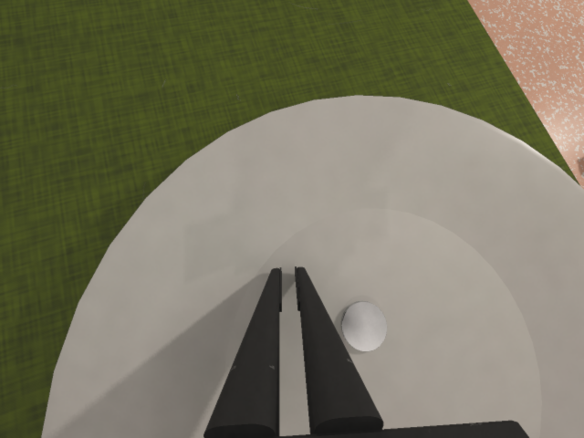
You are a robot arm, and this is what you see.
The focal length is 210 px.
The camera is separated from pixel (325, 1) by 13.6 cm.
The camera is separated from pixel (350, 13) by 13.5 cm.
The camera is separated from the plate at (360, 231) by 10.2 cm.
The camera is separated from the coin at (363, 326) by 9.1 cm.
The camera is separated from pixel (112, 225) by 9.7 cm.
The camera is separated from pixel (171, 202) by 8.4 cm.
